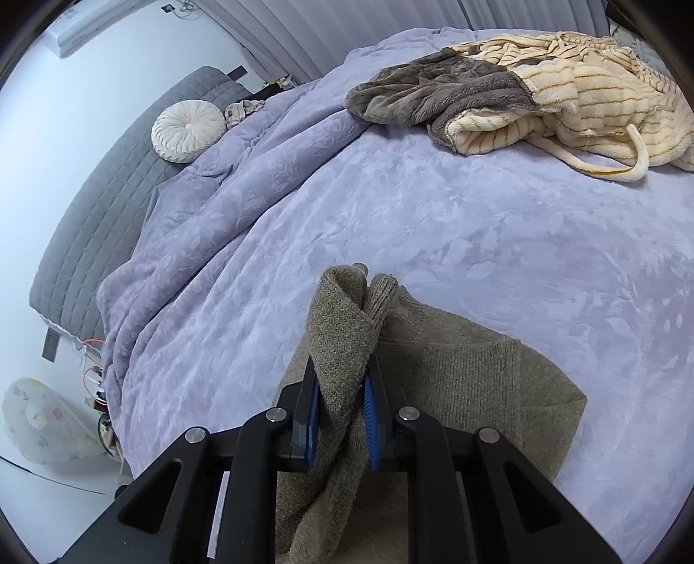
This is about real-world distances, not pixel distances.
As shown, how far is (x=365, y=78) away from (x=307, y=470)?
33.94 inches

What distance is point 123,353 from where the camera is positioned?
0.560m

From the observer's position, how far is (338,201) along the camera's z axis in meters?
0.389

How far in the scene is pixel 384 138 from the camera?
42.4 cm

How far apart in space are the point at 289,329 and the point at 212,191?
0.775m

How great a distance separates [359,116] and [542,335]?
0.473m

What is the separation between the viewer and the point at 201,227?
19.70 inches

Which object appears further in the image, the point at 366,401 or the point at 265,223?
the point at 265,223

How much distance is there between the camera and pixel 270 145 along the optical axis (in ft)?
1.853

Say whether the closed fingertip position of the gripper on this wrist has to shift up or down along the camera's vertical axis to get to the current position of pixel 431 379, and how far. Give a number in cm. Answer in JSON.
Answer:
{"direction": "down", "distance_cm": 3.2}

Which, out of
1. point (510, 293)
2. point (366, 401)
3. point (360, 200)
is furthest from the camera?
point (360, 200)

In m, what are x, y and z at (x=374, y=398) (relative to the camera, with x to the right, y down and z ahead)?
(0.012, 0.035, 0.086)

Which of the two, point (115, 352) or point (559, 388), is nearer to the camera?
point (559, 388)

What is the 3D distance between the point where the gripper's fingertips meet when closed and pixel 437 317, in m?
0.130

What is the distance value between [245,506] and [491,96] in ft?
1.261

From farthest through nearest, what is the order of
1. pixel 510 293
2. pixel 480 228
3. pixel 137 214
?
pixel 137 214 → pixel 480 228 → pixel 510 293

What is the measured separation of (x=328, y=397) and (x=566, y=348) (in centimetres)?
19.9

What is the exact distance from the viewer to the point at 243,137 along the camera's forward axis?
0.909 meters

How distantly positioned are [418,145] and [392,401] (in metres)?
0.405

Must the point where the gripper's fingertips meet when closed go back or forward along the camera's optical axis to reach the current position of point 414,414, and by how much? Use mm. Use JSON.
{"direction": "back", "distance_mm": 53}

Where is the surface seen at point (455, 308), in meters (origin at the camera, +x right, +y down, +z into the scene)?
(0.106, 0.011, 0.229)

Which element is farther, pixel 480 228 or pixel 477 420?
pixel 480 228

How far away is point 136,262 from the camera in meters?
0.677

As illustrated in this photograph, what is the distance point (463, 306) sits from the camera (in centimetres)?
22.4

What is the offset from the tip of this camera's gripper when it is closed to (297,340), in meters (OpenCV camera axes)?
(-0.053, 0.017, 0.192)

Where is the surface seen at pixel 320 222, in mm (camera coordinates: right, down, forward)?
(-29, -110, 383)

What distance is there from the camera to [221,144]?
3.049ft
